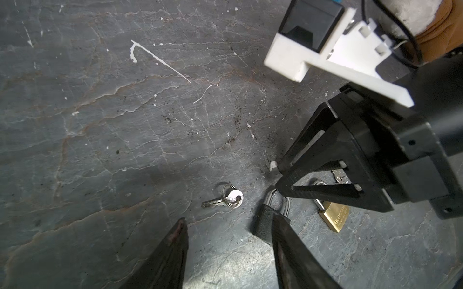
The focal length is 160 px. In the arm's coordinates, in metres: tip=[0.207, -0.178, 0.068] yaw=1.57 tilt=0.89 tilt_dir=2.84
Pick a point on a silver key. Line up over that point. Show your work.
Silver key: at (222, 200)
Where the gripper would land: (207, 221)
Offset right in the image ≈ 0.013 m
Offset up in the image ≈ 0.017 m
Image right, in the arm's axes = (cos(yaw), sin(yaw)) = (cos(1.57), sin(1.57)) = (0.001, 1.000)
Image up, in the arm's axes = (-sin(yaw), cos(yaw)) = (-1.000, 0.001)
Move = offset right × image right + offset up × image up = 0.013 × (0.001, 1.000) + 0.017 × (-1.000, 0.001) = (-0.017, 0.013) m
Target = tip + move = (0.207, -0.178) + (-0.017, 0.013) = (0.190, -0.165) m
Length of the move = √((-0.017)² + 0.013²) = 0.021 m
Lined up before the move (within 0.02 m)? 0.021 ≥ 0.02, so no
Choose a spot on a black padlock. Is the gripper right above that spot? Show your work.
Black padlock: at (265, 223)
Where the gripper would land: (207, 221)
Offset right in the image ≈ 0.053 m
Offset up in the image ≈ -0.002 m
Image right, in the arm's axes = (cos(yaw), sin(yaw)) = (cos(1.57), sin(1.57)) = (0.001, 1.000)
Image up, in the arm's axes = (-sin(yaw), cos(yaw)) = (-1.000, 0.001)
Move = offset right × image right + offset up × image up = 0.053 × (0.001, 1.000) + (-0.002) × (-1.000, 0.001) = (0.002, 0.053) m
Target = tip + move = (0.207, -0.178) + (0.002, 0.053) = (0.209, -0.125) m
Length of the move = √(0.002² + 0.053²) = 0.053 m
Lined up (within 0.02 m)? 0.053 ≥ 0.02, so no
